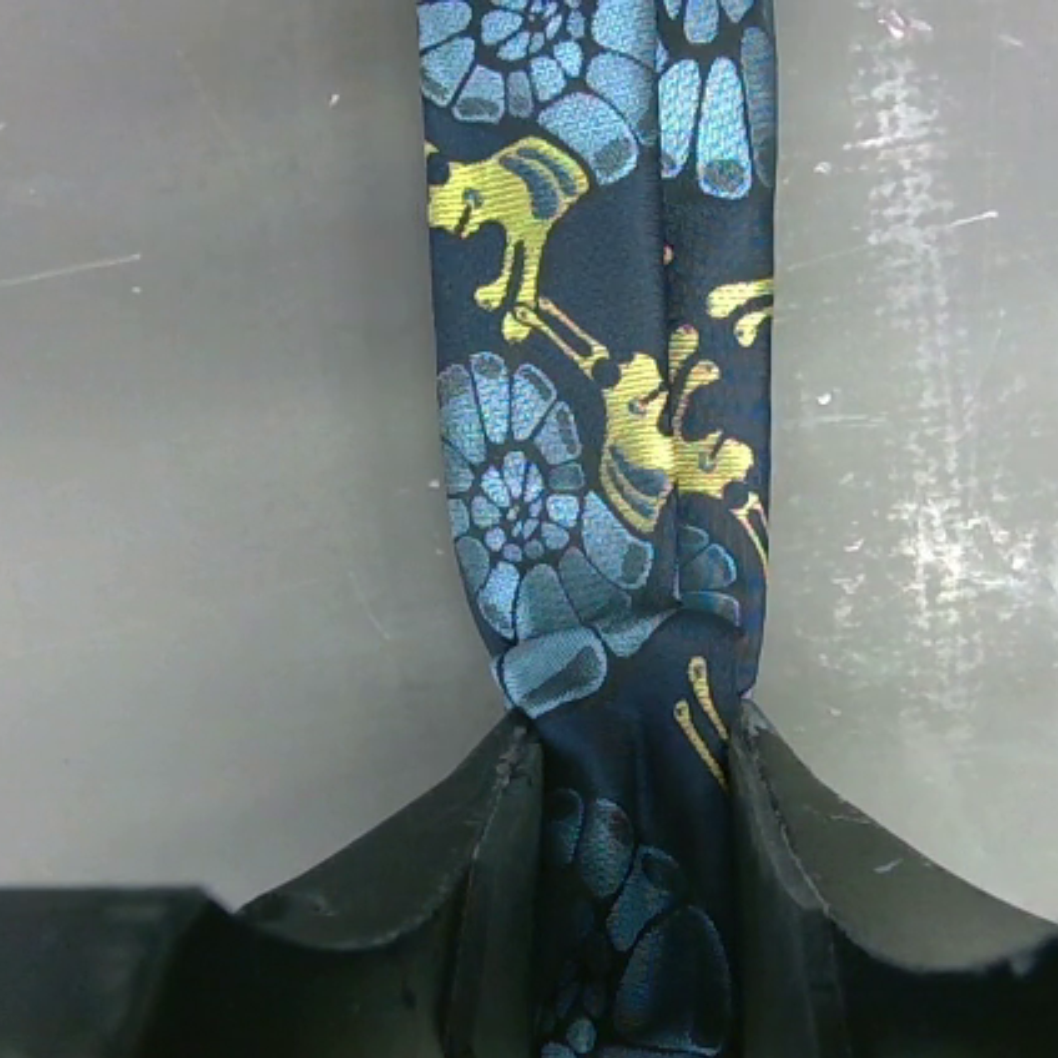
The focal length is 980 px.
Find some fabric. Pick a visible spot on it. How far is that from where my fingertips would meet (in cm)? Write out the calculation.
Where the fingertips would meet: at (637, 726), depth ~ 14.9 cm
Fabric: at (600, 131), depth ~ 12.4 cm
Ahead = object depth - fingertip depth = 12.4 - 14.9 = -2.5 cm
Right of the fingertips ~ -0.5 cm
Down from the fingertips ~ -7.9 cm
Straight-line distance = sqrt(ahead**2 + right**2 + down**2) = sqrt((-2.5)**2 + (-0.5)**2 + (-7.9)**2) = 8.3 cm
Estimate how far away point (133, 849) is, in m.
0.160
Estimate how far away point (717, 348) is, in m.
0.134
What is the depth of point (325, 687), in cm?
15.4
